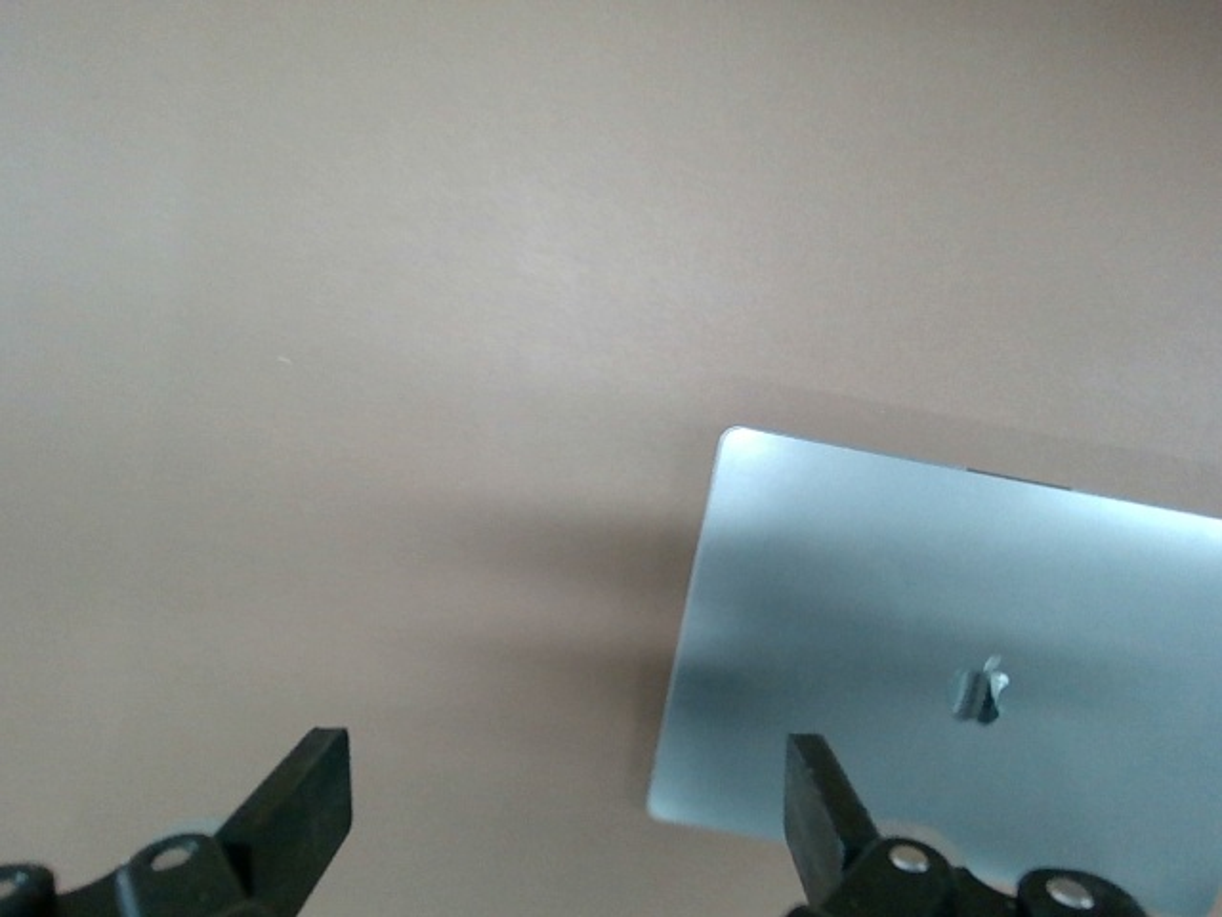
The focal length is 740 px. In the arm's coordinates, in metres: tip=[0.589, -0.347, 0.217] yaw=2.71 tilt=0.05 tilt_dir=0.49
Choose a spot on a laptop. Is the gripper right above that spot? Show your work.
Laptop: pixel (999, 644)
Where the gripper would land: (609, 534)
Gap right in the picture ≈ 0.199 m
Gap up in the picture ≈ -0.058 m
Picture right, in the arm's axes = (cos(yaw), sin(yaw)) = (cos(2.71), sin(2.71)) = (-0.908, 0.418)
Picture up, in the arm's axes = (-sin(yaw), cos(yaw)) = (-0.418, -0.908)
Move = gap right × picture right + gap up × picture up = 0.199 × (-0.908, 0.418) + (-0.058) × (-0.418, -0.908) = (-0.156, 0.136) m
New position = tip + move = (0.589, -0.347) + (-0.156, 0.136) = (0.433, -0.211) m
Length of the move = √((-0.156)² + 0.136²) = 0.207 m
Lined up (within 0.02 m)? 0.207 ≥ 0.02, so no
